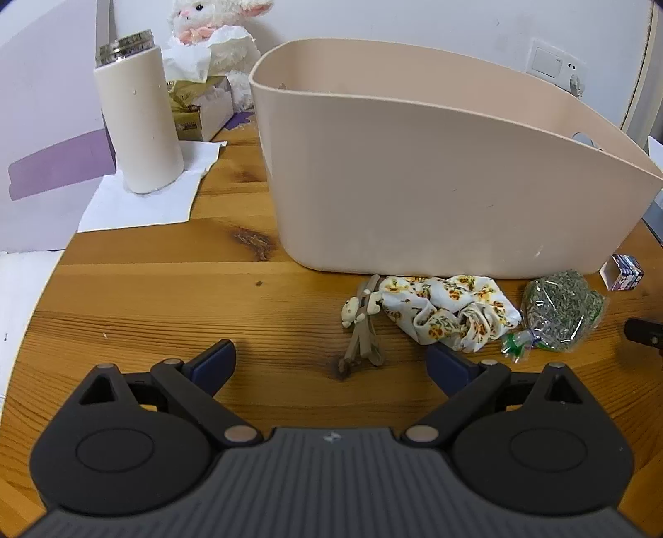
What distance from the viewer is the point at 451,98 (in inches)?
10.53

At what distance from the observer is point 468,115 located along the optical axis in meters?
0.10

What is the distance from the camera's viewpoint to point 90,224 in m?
0.23

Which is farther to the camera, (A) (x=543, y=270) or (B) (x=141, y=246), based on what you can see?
(B) (x=141, y=246)

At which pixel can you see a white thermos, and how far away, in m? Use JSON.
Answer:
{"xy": [139, 120], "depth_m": 0.201}

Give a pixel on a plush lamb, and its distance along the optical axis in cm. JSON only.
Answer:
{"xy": [215, 25], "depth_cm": 29.7}

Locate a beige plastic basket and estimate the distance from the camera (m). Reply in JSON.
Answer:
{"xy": [435, 178], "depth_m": 0.126}

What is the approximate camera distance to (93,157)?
16.05 inches

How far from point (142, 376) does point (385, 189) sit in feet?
0.40

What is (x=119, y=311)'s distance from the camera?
171mm

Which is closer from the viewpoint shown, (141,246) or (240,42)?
(141,246)

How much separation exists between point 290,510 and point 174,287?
180 millimetres

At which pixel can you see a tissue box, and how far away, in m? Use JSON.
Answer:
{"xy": [199, 109], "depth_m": 0.284}

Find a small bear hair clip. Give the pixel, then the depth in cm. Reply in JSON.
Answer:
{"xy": [360, 322], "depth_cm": 16.3}

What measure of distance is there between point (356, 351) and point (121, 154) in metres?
0.26

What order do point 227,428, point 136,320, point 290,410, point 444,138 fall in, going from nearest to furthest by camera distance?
point 227,428 < point 444,138 < point 290,410 < point 136,320

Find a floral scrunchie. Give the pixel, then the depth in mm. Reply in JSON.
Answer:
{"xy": [452, 310], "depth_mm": 151}

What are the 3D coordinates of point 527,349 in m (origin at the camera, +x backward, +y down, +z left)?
(-0.155, 0.049, -0.118)

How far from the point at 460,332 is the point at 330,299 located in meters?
0.08

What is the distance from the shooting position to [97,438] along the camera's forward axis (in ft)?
0.15

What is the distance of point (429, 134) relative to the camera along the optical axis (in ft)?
0.35

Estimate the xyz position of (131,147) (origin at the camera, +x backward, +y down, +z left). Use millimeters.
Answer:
(-215, -107, 177)

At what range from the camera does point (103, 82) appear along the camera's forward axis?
0.16 meters
